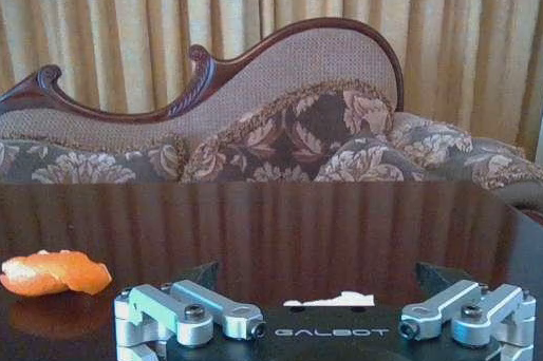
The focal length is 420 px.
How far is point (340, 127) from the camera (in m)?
1.37
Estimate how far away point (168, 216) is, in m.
0.40
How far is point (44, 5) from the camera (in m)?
1.95
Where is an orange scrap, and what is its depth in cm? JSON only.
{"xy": [54, 274], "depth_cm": 26.0}
